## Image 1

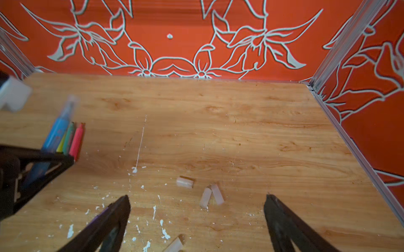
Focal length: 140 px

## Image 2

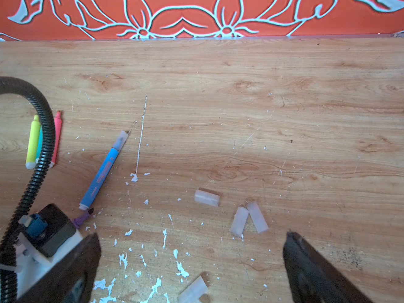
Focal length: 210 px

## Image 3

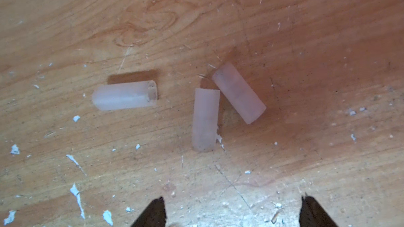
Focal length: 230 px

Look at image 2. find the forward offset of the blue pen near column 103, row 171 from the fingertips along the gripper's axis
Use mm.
209 mm.
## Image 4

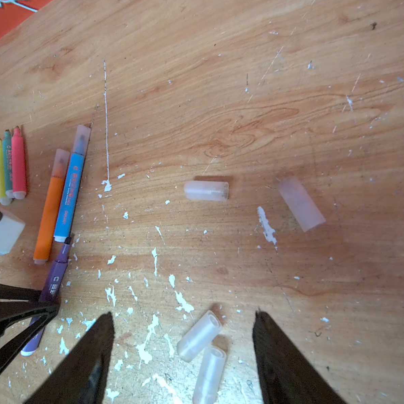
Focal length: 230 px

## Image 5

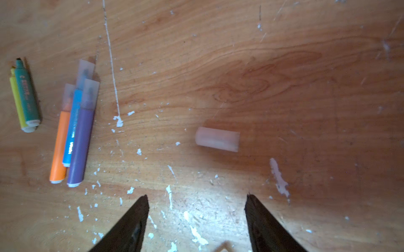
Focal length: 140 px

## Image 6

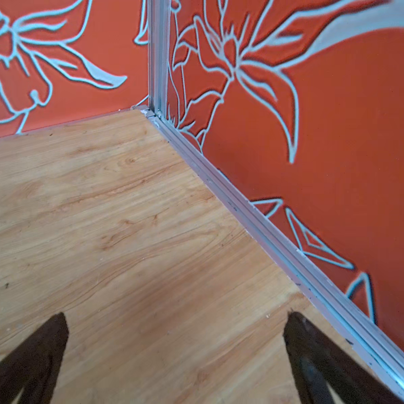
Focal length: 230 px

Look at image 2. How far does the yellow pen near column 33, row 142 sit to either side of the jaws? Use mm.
Left: 290 mm.
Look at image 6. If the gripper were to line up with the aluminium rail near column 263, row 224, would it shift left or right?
Right.
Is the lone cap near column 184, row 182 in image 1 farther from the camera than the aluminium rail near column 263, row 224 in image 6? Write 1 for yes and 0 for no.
0
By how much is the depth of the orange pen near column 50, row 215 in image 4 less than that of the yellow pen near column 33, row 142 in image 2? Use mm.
105 mm.
